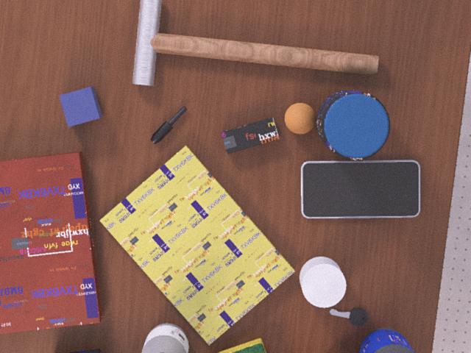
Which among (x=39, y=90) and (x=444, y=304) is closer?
(x=39, y=90)

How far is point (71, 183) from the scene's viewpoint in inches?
72.99

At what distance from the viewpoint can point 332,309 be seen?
1897 millimetres

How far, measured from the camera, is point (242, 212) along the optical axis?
6.152ft

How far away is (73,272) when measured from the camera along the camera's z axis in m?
1.862

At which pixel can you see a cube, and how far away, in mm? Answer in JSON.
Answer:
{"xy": [80, 106], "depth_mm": 1841}

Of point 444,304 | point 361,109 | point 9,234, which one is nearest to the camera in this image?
point 361,109

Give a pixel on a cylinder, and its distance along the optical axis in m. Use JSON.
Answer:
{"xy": [322, 282], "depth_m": 1.826}

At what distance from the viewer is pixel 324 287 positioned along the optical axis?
5.994 ft

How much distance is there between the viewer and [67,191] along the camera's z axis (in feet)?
6.085

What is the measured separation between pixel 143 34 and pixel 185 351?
0.402 metres

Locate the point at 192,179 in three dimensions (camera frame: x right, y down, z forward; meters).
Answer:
(-0.055, 0.003, 1.872)

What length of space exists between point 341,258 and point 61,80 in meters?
0.428

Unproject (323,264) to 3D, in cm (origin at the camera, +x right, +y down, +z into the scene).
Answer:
(11.0, 11.0, 182.5)

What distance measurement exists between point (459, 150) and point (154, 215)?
2.861 feet

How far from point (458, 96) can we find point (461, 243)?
0.758m

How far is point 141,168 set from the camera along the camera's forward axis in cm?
188.7

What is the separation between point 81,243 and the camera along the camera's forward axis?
186.0cm

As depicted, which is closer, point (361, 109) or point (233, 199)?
point (361, 109)
